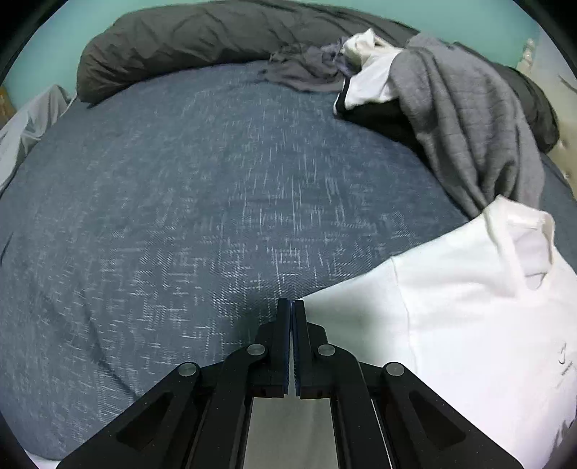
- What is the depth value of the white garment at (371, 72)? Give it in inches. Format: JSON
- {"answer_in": 8}
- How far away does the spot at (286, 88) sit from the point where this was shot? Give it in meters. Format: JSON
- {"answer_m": 0.29}
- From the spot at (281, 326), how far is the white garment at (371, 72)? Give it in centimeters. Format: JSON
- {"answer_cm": 30}
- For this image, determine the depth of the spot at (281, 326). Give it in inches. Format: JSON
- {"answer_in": 4}
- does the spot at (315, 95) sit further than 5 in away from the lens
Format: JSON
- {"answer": true}
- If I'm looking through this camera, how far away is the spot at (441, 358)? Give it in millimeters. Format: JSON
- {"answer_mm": 111}
